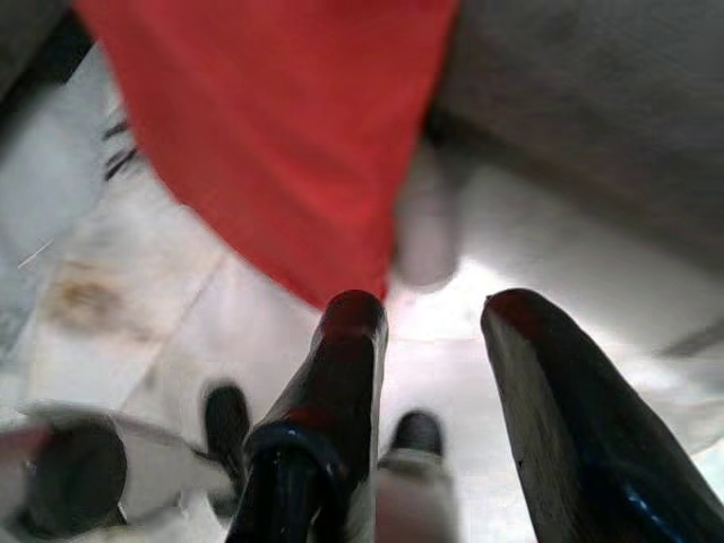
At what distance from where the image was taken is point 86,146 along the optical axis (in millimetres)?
820

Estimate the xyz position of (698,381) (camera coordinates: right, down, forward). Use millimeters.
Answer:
(414, 140, 555)

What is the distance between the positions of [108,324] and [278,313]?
0.294 metres

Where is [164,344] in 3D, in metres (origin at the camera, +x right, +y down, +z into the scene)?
(-0.303, 0.119, 0.706)

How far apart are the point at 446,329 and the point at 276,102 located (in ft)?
1.440

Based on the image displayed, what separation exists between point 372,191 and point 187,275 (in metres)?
0.458

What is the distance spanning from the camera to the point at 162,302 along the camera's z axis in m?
0.719

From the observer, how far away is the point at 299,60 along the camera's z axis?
0.233 meters

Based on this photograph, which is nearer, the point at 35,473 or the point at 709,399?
the point at 35,473

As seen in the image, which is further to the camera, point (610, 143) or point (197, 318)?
point (197, 318)

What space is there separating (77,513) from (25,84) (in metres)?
0.825

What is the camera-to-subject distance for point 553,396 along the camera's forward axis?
2.64 inches

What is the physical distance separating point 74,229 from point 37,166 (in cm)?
15.7

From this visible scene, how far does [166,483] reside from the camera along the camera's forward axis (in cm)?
39.8

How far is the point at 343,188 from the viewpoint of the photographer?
34.5 centimetres

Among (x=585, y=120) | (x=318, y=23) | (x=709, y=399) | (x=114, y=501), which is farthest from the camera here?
(x=709, y=399)

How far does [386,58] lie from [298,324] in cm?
46.9

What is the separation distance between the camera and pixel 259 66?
0.235 meters

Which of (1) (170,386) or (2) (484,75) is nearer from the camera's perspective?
(2) (484,75)

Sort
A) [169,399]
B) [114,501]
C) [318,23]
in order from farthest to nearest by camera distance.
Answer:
[169,399] → [114,501] → [318,23]

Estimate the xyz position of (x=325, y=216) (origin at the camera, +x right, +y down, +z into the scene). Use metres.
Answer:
(-0.028, -0.041, 0.369)

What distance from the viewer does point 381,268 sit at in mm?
529

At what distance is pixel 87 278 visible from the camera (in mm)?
762
